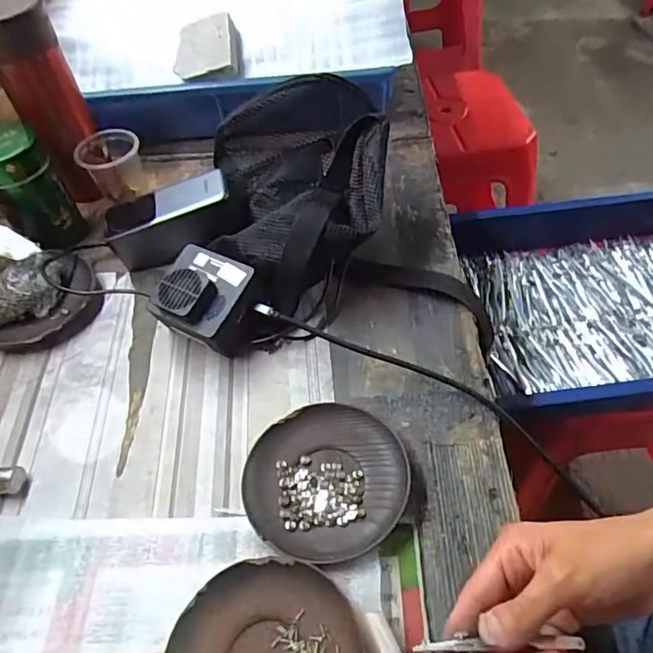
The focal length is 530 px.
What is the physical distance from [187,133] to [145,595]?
1.668 feet

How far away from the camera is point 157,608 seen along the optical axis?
14.02 inches

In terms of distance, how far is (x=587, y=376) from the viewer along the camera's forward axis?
1.869 ft

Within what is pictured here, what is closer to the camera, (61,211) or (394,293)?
(394,293)

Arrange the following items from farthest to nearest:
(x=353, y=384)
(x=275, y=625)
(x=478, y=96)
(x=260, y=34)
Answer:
1. (x=478, y=96)
2. (x=260, y=34)
3. (x=353, y=384)
4. (x=275, y=625)

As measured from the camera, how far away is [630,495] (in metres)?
0.96

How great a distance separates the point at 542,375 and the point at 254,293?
0.33 m

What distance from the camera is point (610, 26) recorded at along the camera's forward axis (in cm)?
190.7

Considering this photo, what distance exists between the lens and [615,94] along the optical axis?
1.71 meters

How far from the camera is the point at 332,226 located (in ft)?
1.50

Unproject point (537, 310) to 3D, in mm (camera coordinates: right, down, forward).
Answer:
(263, -20, 651)

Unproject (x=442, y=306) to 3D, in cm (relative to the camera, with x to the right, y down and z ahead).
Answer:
(10.7, -1.8, 48.4)

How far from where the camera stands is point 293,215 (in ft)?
1.59

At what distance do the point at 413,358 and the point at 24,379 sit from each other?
344 millimetres

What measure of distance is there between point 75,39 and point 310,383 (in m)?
0.52

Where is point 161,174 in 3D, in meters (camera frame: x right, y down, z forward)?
(-0.198, -0.184, 0.636)

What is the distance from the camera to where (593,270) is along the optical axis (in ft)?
2.17

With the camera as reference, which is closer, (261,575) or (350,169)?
(261,575)

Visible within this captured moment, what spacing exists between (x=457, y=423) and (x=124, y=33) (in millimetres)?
613

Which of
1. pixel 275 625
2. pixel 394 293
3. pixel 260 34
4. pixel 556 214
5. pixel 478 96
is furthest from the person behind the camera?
pixel 478 96

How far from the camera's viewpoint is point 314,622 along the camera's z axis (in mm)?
334

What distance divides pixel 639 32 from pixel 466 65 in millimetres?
662

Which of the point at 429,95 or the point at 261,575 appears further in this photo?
the point at 429,95
